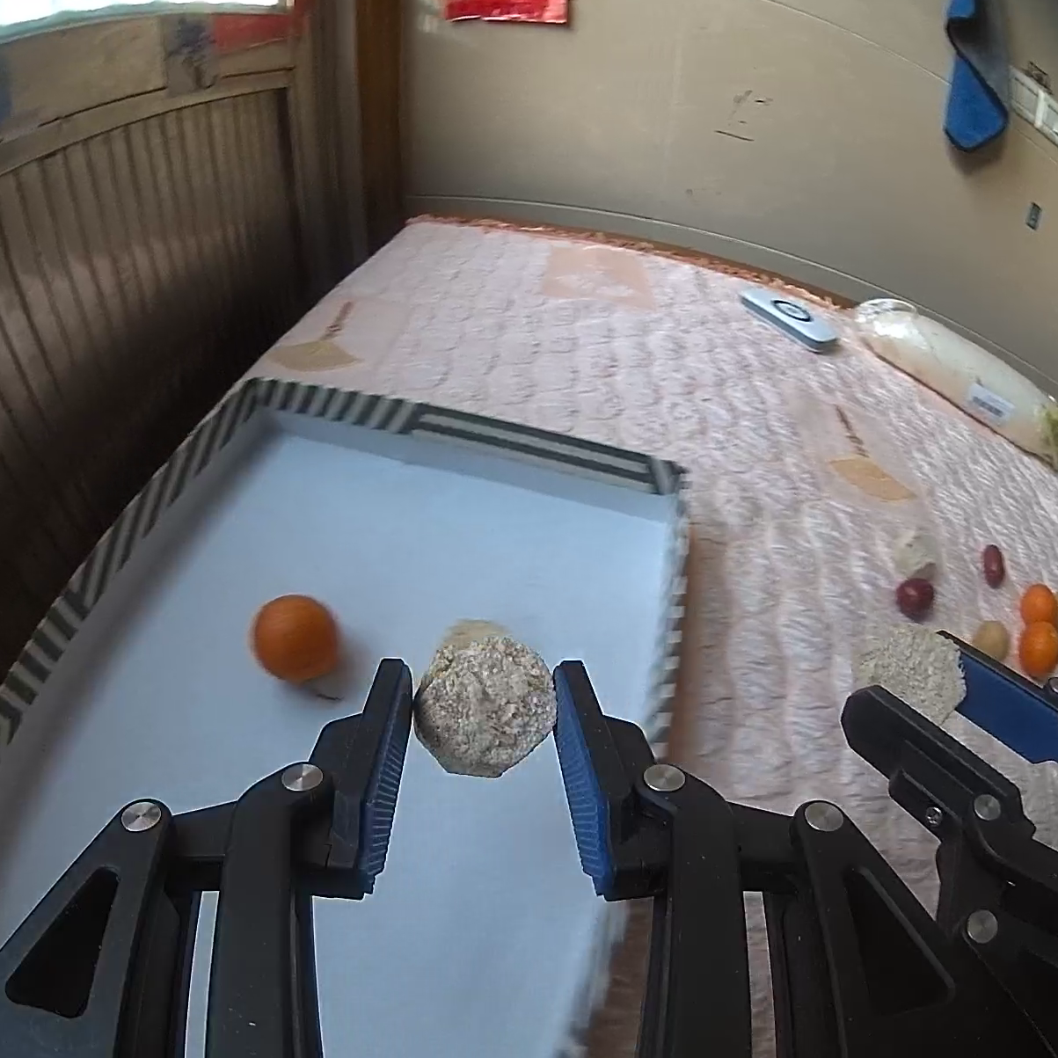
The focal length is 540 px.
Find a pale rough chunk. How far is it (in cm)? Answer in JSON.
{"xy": [487, 690], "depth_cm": 11.3}
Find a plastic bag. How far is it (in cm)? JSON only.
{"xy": [893, 321], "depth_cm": 37.3}
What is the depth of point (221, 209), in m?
0.396
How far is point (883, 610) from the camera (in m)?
0.223
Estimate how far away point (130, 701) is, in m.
0.181
